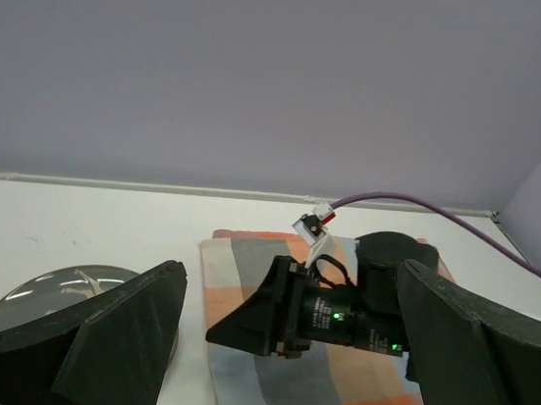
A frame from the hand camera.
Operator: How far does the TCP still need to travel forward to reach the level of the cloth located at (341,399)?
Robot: 5.2 centimetres
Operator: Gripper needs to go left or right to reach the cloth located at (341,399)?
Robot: right
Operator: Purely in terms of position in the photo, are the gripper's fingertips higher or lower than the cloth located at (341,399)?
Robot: higher
